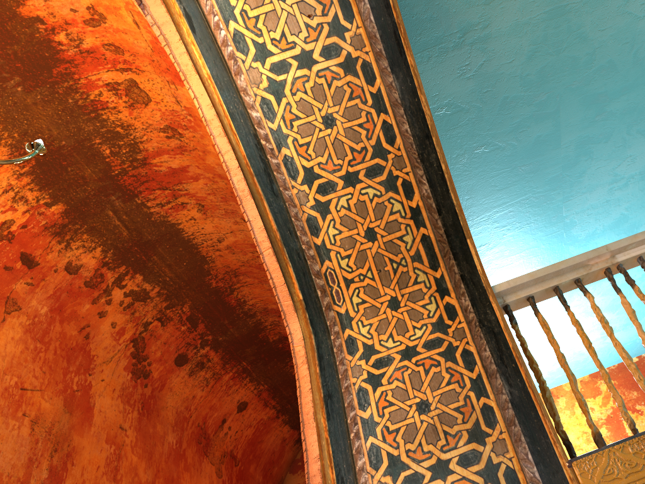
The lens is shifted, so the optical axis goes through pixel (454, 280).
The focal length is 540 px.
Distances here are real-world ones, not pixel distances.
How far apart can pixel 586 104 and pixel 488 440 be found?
107 inches

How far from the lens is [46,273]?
4077 mm

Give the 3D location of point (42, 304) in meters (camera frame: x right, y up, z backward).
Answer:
(-3.10, -0.18, -4.06)

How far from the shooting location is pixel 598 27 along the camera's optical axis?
12.0ft

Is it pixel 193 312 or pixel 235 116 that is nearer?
pixel 235 116

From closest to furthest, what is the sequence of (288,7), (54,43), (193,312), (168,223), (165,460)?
1. (288,7)
2. (54,43)
3. (168,223)
4. (165,460)
5. (193,312)

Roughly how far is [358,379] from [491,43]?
2302mm

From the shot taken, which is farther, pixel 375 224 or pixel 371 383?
pixel 375 224

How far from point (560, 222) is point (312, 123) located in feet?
8.70

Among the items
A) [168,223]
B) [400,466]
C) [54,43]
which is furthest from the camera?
[168,223]

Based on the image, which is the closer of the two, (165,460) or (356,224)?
(356,224)

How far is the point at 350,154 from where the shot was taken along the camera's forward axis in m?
3.15

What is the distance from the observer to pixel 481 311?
3078 mm

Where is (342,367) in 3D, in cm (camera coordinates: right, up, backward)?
(-61, -49, -302)

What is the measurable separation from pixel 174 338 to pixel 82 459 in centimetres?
148

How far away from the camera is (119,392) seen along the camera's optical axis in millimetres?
4669

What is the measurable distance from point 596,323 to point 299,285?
165 inches

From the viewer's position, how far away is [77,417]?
410 centimetres

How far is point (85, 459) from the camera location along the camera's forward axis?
13.2 ft

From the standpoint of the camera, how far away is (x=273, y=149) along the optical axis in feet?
10.1

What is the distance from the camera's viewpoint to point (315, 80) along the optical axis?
3.01 metres

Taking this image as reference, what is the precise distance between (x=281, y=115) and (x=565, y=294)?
3.73 metres

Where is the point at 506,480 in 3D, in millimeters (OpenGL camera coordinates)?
(263, -912, -2447)
